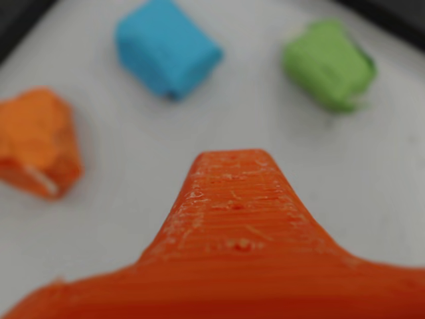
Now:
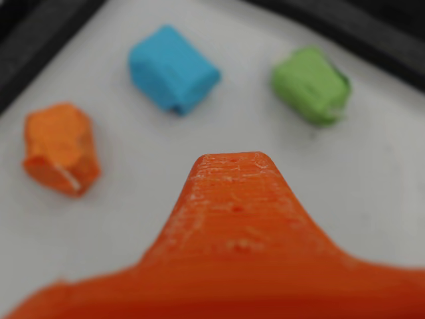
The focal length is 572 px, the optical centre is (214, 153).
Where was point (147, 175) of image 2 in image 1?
[137, 173]
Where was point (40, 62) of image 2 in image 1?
[12, 38]
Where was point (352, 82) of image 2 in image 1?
[378, 63]
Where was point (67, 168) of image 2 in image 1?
[41, 170]
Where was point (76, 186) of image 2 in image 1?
[53, 189]
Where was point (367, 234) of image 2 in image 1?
[392, 243]
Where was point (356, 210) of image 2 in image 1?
[379, 214]
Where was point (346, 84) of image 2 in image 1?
[371, 66]
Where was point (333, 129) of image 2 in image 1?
[353, 117]
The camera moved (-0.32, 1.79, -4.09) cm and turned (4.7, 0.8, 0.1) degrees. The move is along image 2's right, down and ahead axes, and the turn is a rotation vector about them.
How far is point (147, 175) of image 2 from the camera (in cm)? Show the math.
Same point in image 1: (137, 173)
Lens distortion: small
With the camera's turn undone = (137, 173) rotated by (-4.7, -0.8, -0.1) degrees = (128, 220)
Parallax in y = 220 - 175 = 45 px
Pixels from centre = 220 - 153 = 67 px
Depth = (focal length · move down - pixels from centre · move ahead) / parallax = (572 · 1.79 - 67 · (-4.09)) / 45 = (1023.88 - (-274.03)) / 45 = 1297.91 / 45 = 28.8 cm
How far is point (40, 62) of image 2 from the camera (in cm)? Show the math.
Same point in image 1: (12, 38)
Lens distortion: small
With the camera's turn undone = (12, 38) rotated by (-4.7, -0.8, -0.1) degrees = (5, 86)
Parallax in x = 5 - 40 = -35 px
Pixels from centre = 5 - 214 = -209 px
Depth = (focal length · move right - pixels from centre · move ahead) / parallax = (572 · (-0.32) - (-209) · (-4.09)) / (-35) = (-183.04 - 854.81) / (-35) = -1037.85 / (-35) = 29.7 cm
